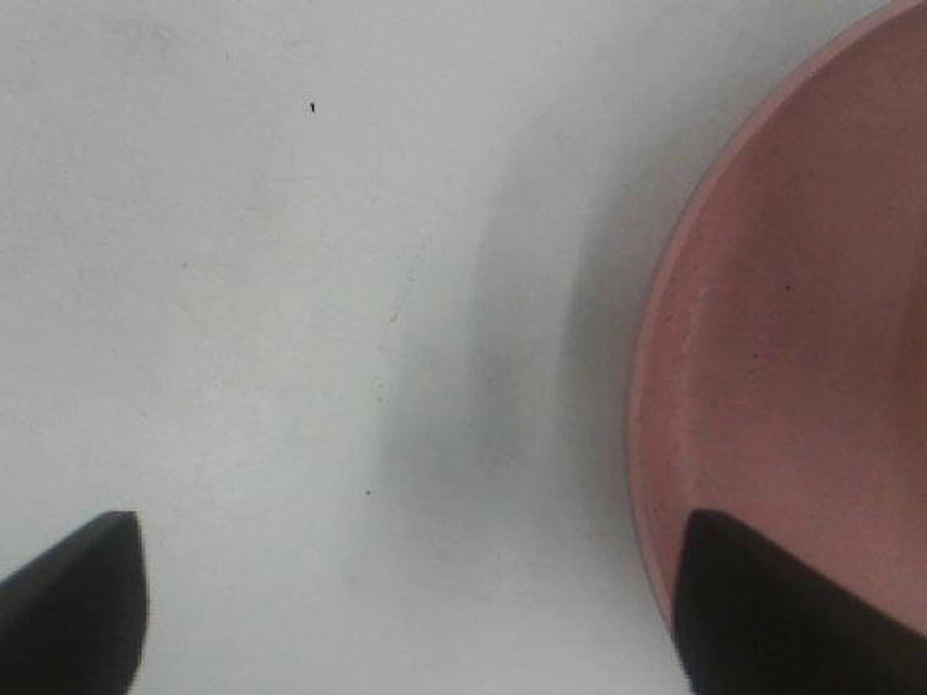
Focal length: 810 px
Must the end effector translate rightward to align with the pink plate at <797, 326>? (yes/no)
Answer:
yes
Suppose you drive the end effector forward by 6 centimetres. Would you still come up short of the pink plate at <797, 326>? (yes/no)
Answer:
yes
